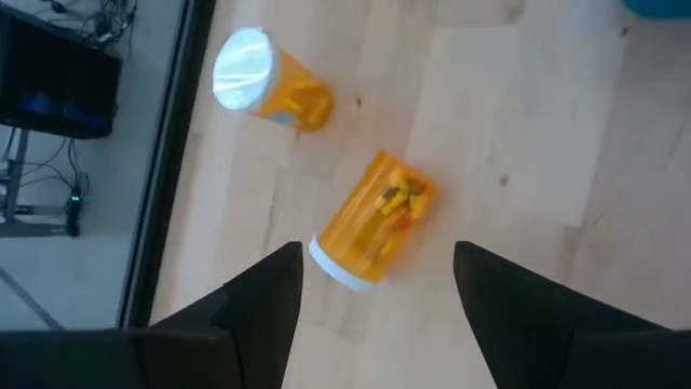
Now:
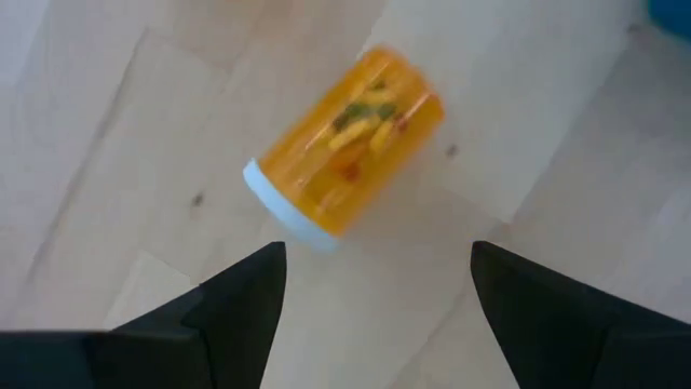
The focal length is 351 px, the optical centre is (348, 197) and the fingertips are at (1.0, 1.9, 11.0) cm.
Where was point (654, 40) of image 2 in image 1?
[650, 30]
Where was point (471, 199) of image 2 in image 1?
[534, 214]
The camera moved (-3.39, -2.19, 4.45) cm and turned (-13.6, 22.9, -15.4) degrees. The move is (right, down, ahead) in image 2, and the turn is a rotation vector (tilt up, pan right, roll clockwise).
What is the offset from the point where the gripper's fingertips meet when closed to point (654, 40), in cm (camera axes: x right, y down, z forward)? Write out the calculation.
Match in image 1: (650, 30)
Lens distortion: small
With the camera's turn undone = (650, 30) rotated by (13.6, -22.9, 15.4) degrees = (516, 33)
Parallax in x = 516 - 654 = -138 px
Pixels from centre = 516 - 348 = 168 px
Depth = (focal length * move right - pixels from centre * move ahead) / parallax = (351 * (-3.39) - 168 * 4.45) / (-138) = (-1189.89 - 747.6) / (-138) = -1937.49 / (-138) = 14.0 cm
Right of the camera: about 12.4 cm
Down from the camera: about -6.4 cm
From the fingertips = (right, down, depth) - fingertips = (12.4, -6.4, 14.0) - (1.0, 1.9, 11.0) = (11.4, -8.3, 3.0) cm
Would closing now pinch that exact spot? no
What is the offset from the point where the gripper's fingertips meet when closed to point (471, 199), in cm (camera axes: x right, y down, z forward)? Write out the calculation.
Match in image 1: (534, 214)
Lens distortion: small
With the camera's turn undone = (534, 214) rotated by (13.6, -22.9, 15.4) degrees = (381, 159)
Parallax in x = 381 - 471 = -90 px
Pixels from centre = 381 - 348 = 33 px
Depth = (focal length * move right - pixels from centre * move ahead) / parallax = (351 * (-3.39) - 33 * 4.45) / (-90) = (-1189.89 - 146.85) / (-90) = -1336.74 / (-90) = 14.9 cm
Right of the camera = (x - centre x) * depth / focal length = (471 - 348) * 14.9 / 351 = 5.2 cm
Down from the camera = (y - centre y) * depth / focal length = (199 - 197) * 14.9 / 351 = 0.1 cm
From the fingertips = (right, down, depth) - fingertips = (5.2, 0.1, 14.9) - (1.0, 1.9, 11.0) = (4.2, -1.8, 3.9) cm
Would closing now pinch that exact spot? no
